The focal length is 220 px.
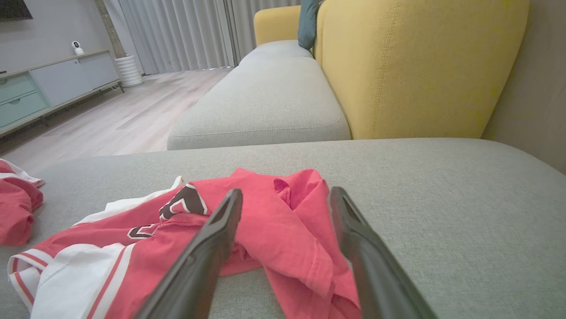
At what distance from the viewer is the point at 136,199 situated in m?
0.323

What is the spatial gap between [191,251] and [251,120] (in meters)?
0.594

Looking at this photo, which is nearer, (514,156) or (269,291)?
(269,291)

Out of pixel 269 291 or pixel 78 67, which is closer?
pixel 269 291

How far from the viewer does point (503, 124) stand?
47.8 centimetres

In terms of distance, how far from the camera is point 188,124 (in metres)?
0.663

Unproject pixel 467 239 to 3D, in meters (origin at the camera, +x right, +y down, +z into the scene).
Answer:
(0.199, 0.068, 0.229)

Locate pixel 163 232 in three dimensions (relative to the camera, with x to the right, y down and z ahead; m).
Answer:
(-0.113, 0.053, 0.203)

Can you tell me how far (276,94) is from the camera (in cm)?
74.8

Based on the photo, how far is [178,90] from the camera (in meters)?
2.479

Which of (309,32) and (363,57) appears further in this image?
(309,32)

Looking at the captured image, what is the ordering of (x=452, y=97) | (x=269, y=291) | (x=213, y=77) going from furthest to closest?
1. (x=213, y=77)
2. (x=452, y=97)
3. (x=269, y=291)

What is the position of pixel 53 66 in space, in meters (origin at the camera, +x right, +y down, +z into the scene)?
(-2.067, -0.992, 1.831)

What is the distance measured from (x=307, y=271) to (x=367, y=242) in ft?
0.317

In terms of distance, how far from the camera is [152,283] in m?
0.185

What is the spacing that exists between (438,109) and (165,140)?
4.805 ft

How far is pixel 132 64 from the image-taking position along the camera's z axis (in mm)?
2850

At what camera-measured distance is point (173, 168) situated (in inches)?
15.81

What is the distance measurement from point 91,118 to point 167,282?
103.91 inches

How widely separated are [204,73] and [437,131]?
3.420 m

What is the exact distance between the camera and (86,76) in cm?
216.1

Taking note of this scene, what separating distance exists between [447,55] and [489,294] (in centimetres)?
44.7

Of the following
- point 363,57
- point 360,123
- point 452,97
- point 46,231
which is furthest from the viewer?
point 360,123
